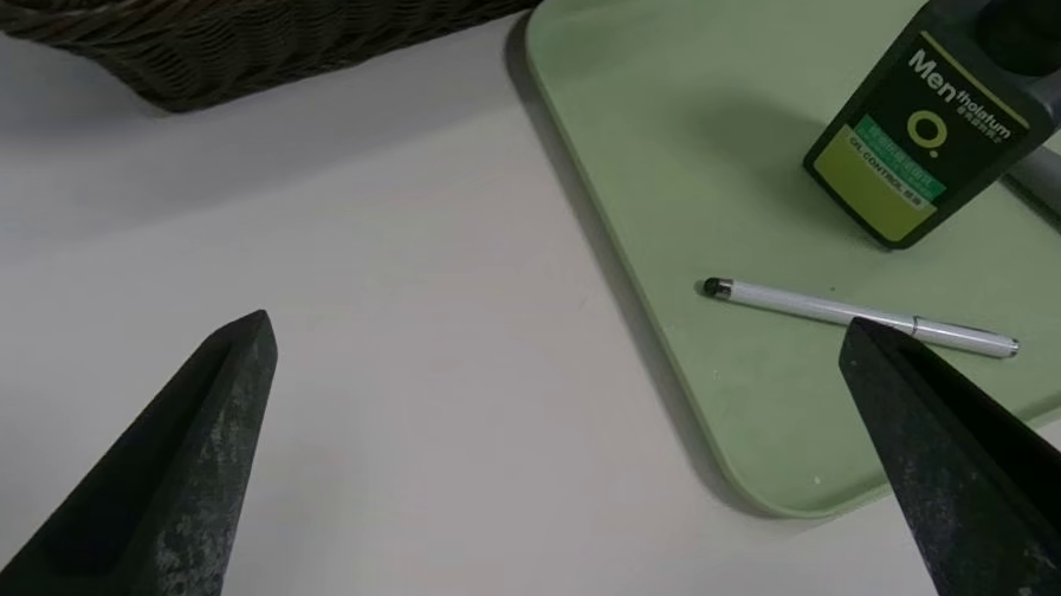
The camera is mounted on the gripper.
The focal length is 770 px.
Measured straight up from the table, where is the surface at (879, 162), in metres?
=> 0.040
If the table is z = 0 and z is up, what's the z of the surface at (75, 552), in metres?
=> 0.218
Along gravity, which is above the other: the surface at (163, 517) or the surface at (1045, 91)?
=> surface at (163, 517)
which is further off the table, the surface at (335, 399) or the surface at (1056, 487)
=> surface at (1056, 487)
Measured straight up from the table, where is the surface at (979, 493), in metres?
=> 0.215
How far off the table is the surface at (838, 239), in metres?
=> 0.000
